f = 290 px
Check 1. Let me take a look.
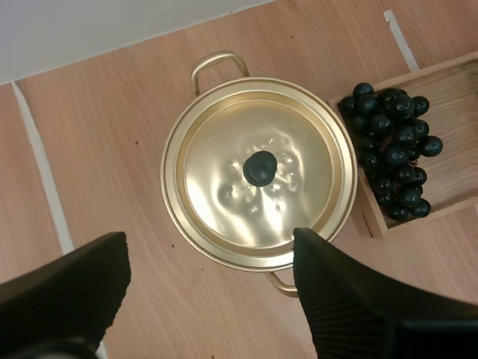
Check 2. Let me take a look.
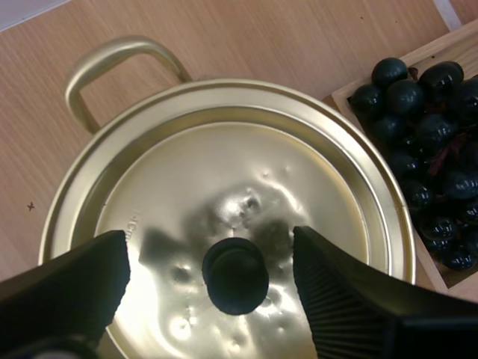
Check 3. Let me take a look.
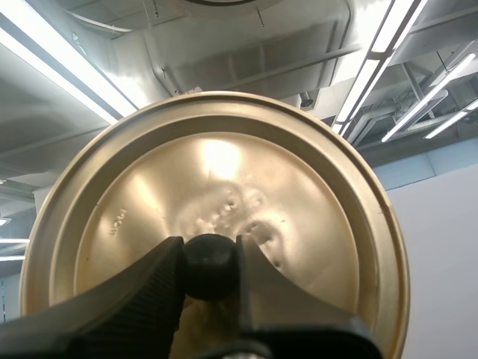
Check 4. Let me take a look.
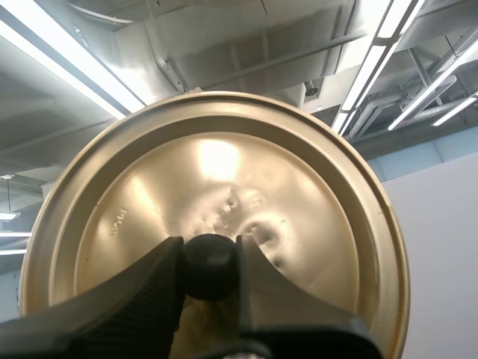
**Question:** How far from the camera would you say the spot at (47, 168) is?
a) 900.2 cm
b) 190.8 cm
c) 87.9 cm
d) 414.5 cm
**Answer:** d

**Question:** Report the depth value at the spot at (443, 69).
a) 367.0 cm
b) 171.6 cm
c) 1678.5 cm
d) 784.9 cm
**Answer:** a

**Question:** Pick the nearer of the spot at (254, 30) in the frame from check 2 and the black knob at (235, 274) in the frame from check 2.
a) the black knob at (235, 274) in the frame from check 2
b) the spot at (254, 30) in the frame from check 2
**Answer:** a

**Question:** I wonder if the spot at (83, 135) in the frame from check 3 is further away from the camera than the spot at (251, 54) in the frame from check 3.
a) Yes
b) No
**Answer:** a

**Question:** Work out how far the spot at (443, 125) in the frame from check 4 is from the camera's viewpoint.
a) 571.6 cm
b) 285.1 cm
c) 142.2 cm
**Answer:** a

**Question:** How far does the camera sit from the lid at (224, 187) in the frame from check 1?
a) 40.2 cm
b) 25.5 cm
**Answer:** b

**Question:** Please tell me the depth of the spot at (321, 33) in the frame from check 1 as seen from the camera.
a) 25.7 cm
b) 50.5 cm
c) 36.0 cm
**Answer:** c

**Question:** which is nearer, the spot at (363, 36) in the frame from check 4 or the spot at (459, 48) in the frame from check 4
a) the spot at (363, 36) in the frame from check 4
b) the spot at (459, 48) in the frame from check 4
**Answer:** a

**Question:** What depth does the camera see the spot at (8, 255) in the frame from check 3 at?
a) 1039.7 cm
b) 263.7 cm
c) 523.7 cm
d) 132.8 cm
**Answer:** c

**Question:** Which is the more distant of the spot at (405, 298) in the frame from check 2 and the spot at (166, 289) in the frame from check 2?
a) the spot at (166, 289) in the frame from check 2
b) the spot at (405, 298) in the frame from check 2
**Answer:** a

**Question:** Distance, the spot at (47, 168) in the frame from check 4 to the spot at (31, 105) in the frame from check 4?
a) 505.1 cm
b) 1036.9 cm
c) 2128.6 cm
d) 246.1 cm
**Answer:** d

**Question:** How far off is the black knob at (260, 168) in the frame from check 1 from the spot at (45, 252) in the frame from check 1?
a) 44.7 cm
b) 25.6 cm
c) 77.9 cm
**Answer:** b

